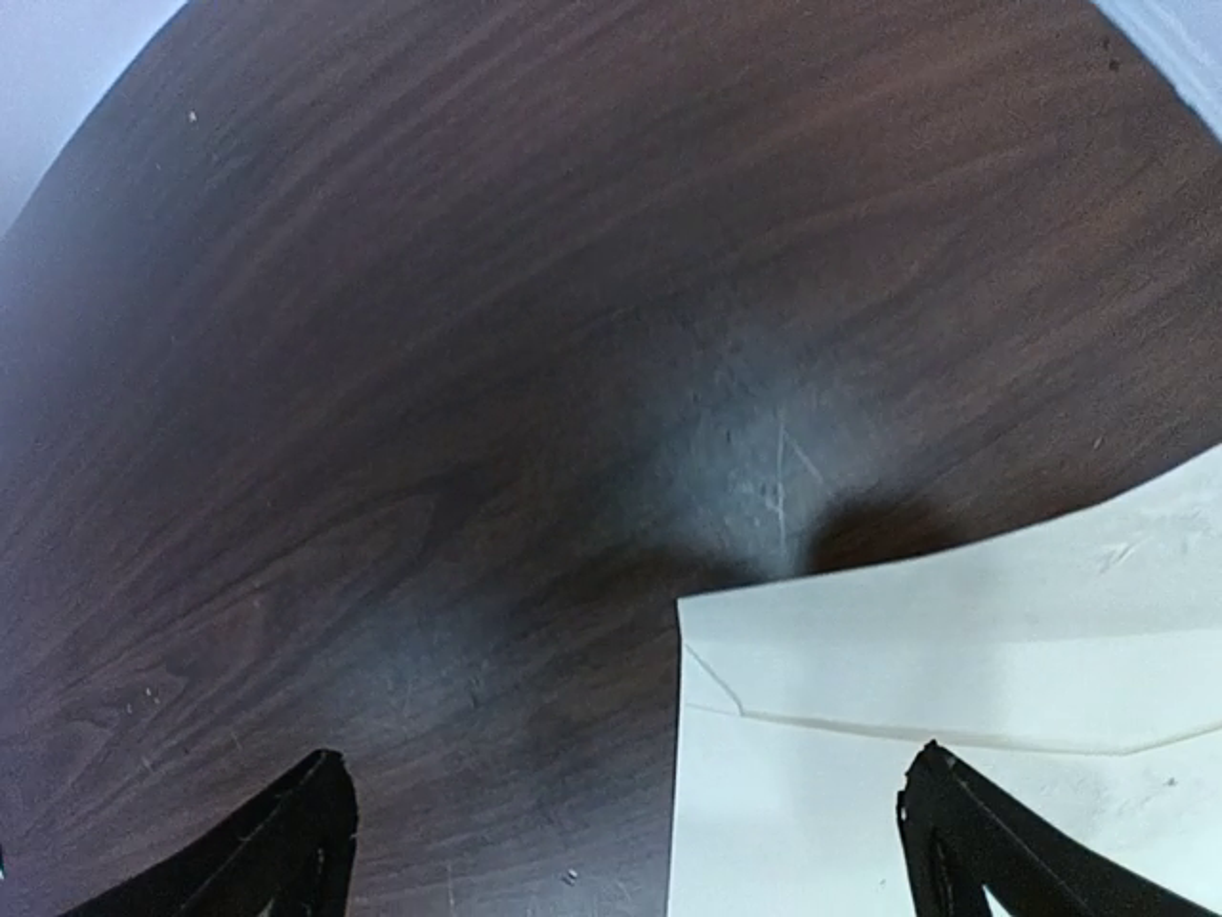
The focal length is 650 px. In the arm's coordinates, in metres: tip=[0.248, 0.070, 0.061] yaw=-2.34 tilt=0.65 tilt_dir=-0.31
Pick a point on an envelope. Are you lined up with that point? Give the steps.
Envelope: pixel (1054, 648)
Going straight down, the gripper lands at: (704, 722)
Error right in the image ≈ 0.083 m
Error up in the image ≈ 0.014 m
Image right, in the arm's axes = (cos(yaw), sin(yaw)) = (cos(-2.34), sin(-2.34)) = (-0.696, -0.718)
Image up, in the arm's axes = (-sin(yaw), cos(yaw)) = (0.718, -0.696)
Move = error right × image right + error up × image up = 0.083 × (-0.696, -0.718) + 0.014 × (0.718, -0.696) = (-0.048, -0.069) m
New position = tip + move = (0.248, 0.070) + (-0.048, -0.069) = (0.200, 0.001) m
Length of the move = √((-0.048)² + (-0.069)²) = 0.084 m
Lined up (within 0.02 m)? 0.084 ≥ 0.02, so no
